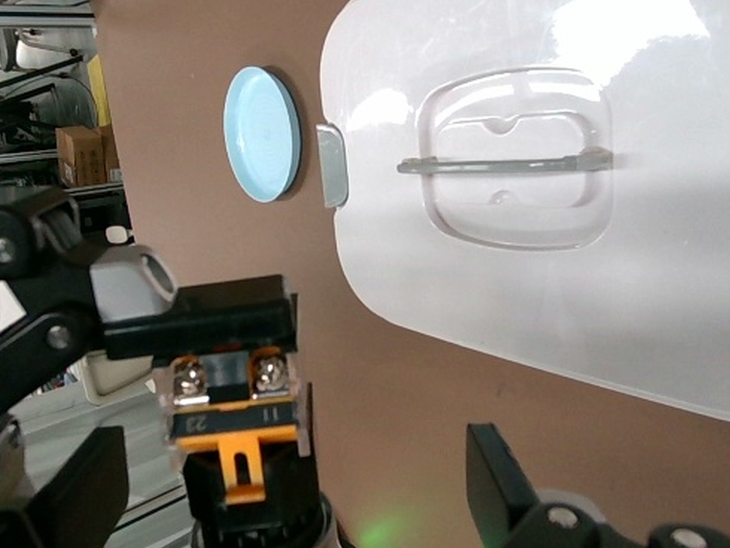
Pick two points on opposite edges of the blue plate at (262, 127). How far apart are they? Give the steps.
Physical size ≈ 18.4 cm
Edges: (262, 70), (262, 201)
Apparent size = 201 − 70 = 131 px
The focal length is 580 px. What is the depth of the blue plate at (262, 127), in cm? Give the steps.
Distance from the camera = focal length × physical size ÷ apparent size = 580 × 18.4 ÷ 131 = 81.5 cm
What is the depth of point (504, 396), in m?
0.554
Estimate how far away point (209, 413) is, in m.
0.175
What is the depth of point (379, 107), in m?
0.395
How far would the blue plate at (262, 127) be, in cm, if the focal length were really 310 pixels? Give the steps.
Distance from the camera = focal length × physical size ÷ apparent size = 310 × 18.4 ÷ 131 = 43.5 cm
